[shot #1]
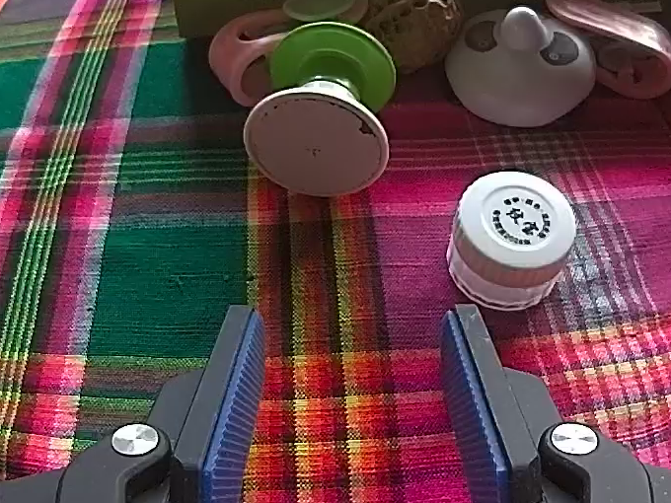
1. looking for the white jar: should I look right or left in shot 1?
right
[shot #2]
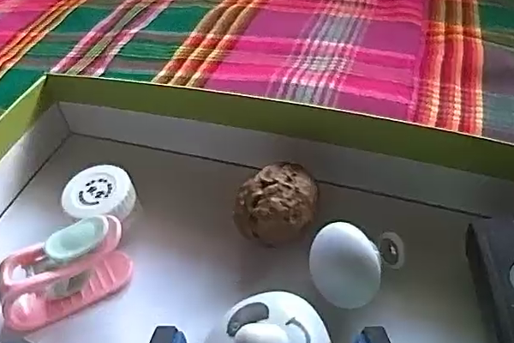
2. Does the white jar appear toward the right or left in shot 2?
left
